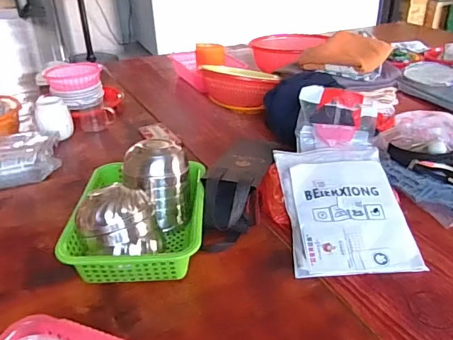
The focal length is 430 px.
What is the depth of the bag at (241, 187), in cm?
84.5
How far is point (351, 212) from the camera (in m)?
0.825
